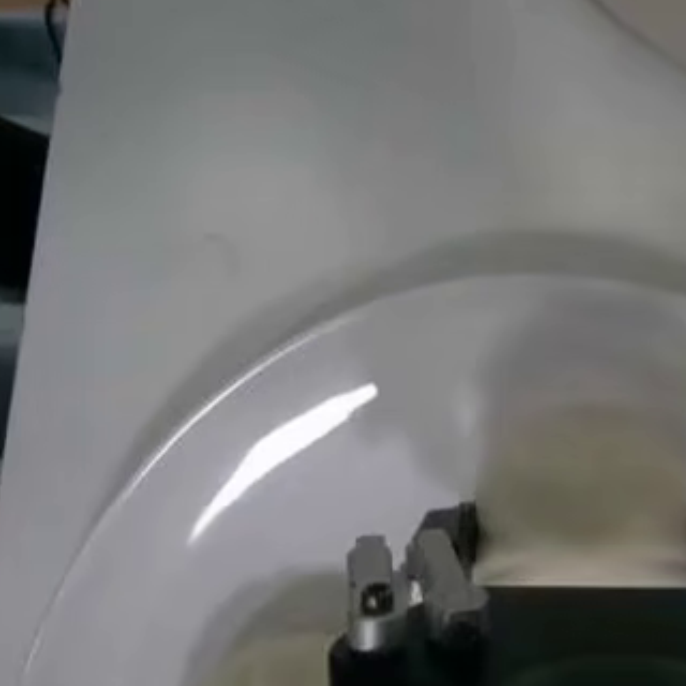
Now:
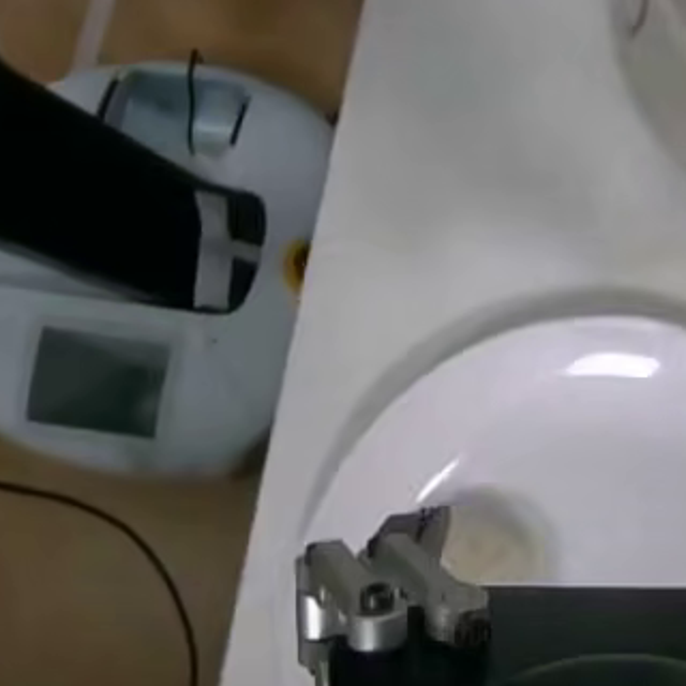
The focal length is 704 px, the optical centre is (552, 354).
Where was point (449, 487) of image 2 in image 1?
[275, 571]
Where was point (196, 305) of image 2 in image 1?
hidden
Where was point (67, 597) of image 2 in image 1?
hidden
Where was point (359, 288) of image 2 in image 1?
[120, 267]
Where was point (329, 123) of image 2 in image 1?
hidden
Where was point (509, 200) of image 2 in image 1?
[345, 106]
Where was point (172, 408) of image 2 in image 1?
hidden
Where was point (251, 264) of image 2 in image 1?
hidden
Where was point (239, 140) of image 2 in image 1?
hidden
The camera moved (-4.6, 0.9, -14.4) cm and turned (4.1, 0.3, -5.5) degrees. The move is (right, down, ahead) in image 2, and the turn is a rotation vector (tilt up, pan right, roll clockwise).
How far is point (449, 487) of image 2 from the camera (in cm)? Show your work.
Same point in image 1: (275, 571)
Lens distortion: small
Without the rotation = (275, 571) rotated by (-4.1, -0.3, 5.5) degrees = (242, 599)
Shift in x = 242 - 449 = -207 px
Pixels from centre = 242 - 552 = -310 px
Depth = (focal length × move right - pixels from centre × move ahead) / shift = (704 × (-4.6) - (-310) × (-14.4)) / (-207) = (-3238.4 - 4464) / (-207) = -7702.4 / (-207) = 37.2 cm
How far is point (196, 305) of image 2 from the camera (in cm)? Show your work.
Same point in image 1: hidden, so can't triangulate
Estimated depth ≈ 89.0 cm
